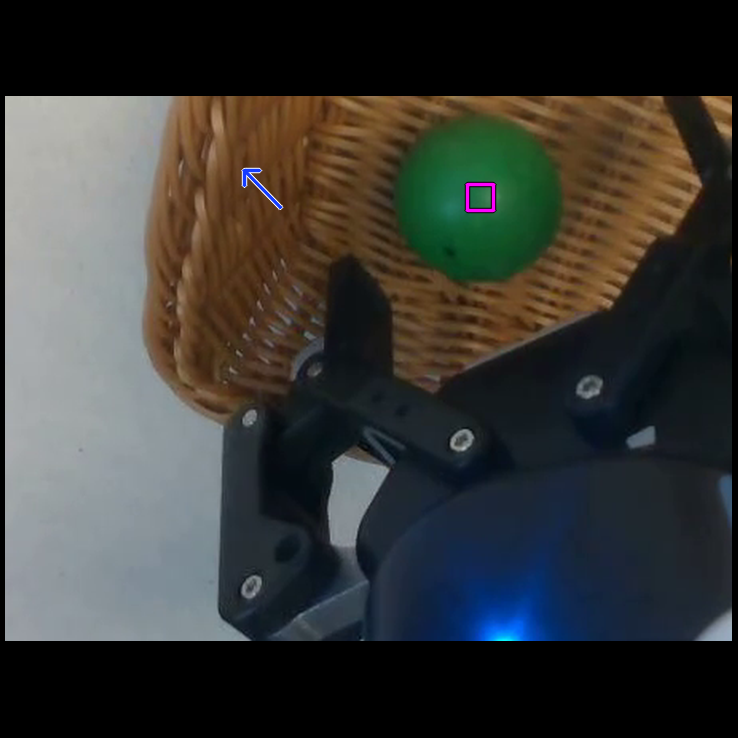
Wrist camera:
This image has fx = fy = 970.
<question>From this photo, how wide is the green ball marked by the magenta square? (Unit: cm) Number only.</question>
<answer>4.5</answer>
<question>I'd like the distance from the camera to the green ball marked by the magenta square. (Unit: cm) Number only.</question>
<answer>24.8</answer>
